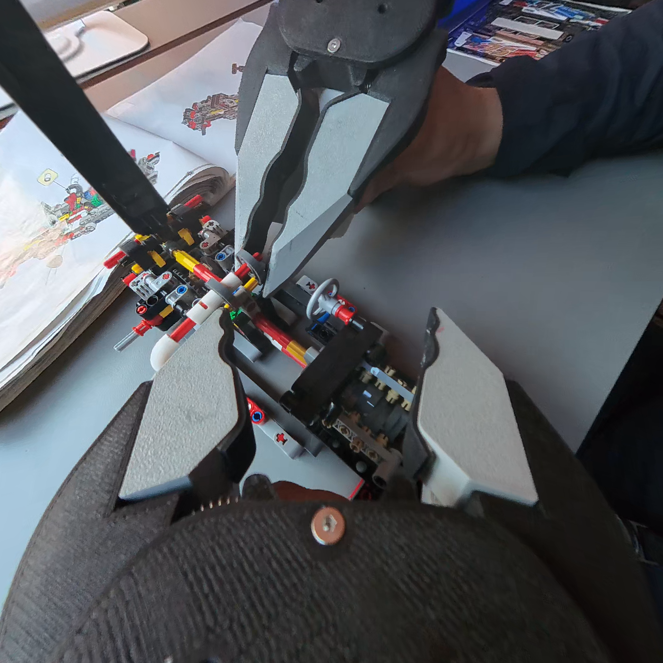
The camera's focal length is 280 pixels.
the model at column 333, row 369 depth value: 12.3 cm
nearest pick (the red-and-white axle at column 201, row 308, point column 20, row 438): The red-and-white axle at column 201, row 308
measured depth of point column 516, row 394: 8.2 cm
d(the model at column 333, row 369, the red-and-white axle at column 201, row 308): 6.6 cm
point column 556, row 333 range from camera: 17.8 cm
